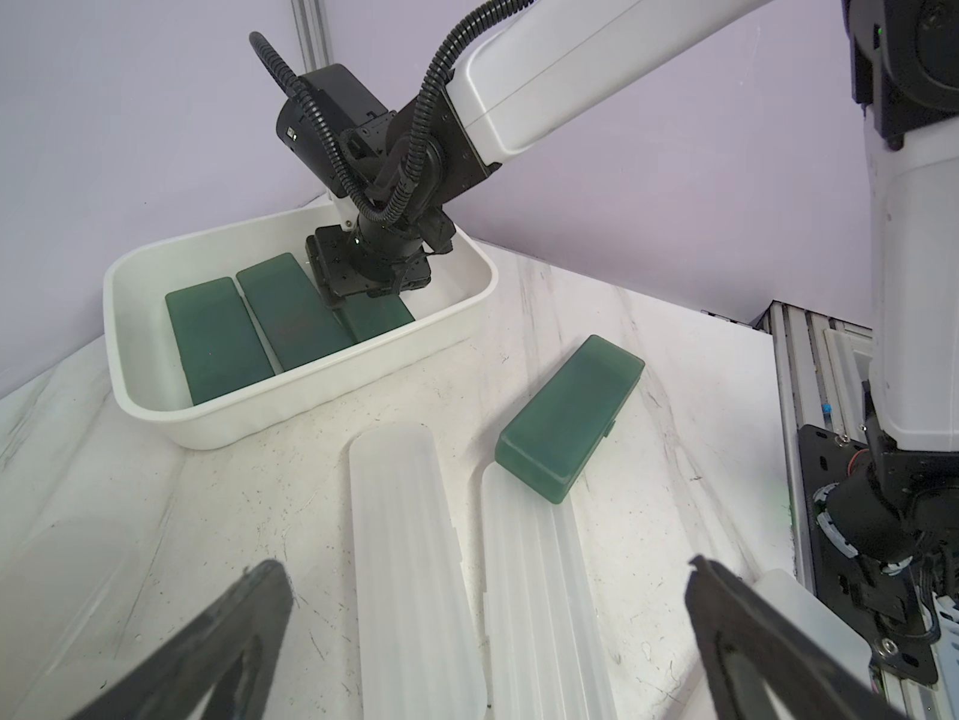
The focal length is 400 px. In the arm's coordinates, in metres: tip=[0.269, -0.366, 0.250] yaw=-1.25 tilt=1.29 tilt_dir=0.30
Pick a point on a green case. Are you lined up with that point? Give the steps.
Green case: pixel (550, 438)
Spot straight below the gripper: below the image
Error right in the image ≈ 0.058 m
Error up in the image ≈ 0.171 m
Image right, in the arm's axes = (cos(yaw), sin(yaw)) = (cos(-1.25), sin(-1.25)) = (0.315, -0.949)
Image up, in the arm's axes = (-sin(yaw), cos(yaw)) = (0.949, 0.315)
Move = error right × image right + error up × image up = 0.058 × (0.315, -0.949) + 0.171 × (0.949, 0.315) = (0.181, -0.001) m
Target = tip + move = (0.269, -0.366) + (0.181, -0.001) = (0.450, -0.367) m
Distance to move = √(0.181² + (-0.001)²) = 0.181 m
Lined up (within 0.02 m)? 0.181 ≥ 0.02, so no
